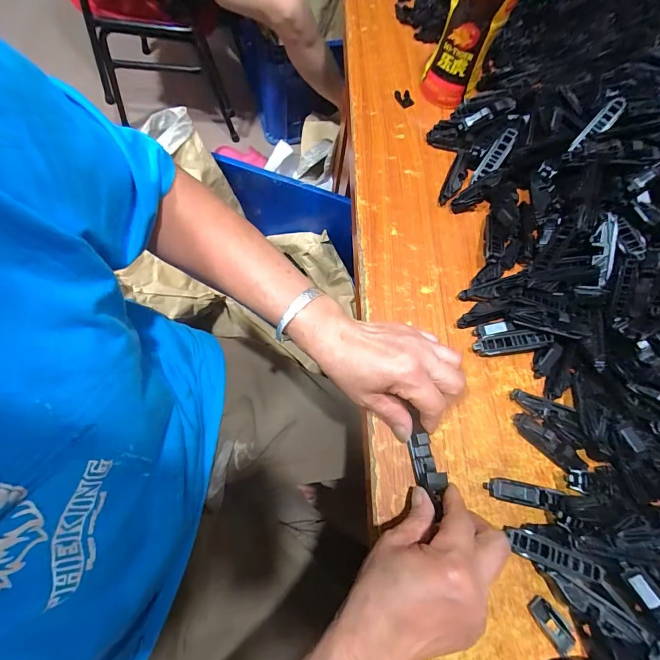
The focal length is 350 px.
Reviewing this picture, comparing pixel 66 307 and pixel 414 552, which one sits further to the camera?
pixel 414 552

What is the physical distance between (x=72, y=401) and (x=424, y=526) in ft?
0.855

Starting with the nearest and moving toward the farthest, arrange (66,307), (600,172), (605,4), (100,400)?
1. (66,307)
2. (100,400)
3. (600,172)
4. (605,4)

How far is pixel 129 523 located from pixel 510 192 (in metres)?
0.519

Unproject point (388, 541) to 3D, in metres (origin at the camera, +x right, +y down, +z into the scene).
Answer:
(0.042, 0.151, 0.251)

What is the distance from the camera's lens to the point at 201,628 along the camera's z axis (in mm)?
344

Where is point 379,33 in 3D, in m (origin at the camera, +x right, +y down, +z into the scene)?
(0.073, -0.435, 0.516)

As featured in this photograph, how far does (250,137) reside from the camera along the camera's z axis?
1.232 meters

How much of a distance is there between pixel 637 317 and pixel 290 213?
707 millimetres

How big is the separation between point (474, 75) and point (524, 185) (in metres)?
0.158

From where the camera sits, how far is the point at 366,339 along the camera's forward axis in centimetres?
30.2

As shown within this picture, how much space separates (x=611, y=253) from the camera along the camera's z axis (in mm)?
367

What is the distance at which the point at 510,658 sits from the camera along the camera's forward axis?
0.281 m

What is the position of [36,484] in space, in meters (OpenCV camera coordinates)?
(-0.170, 0.089, 0.204)

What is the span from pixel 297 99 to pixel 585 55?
0.770 meters

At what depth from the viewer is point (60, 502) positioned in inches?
8.59

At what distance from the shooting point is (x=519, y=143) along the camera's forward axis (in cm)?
41.6

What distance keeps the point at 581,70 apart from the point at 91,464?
761 mm

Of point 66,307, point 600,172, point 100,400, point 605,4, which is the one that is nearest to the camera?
point 66,307

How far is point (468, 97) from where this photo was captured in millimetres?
470

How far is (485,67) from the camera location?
510mm

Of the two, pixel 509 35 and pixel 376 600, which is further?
pixel 509 35

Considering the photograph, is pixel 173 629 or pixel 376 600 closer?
pixel 376 600
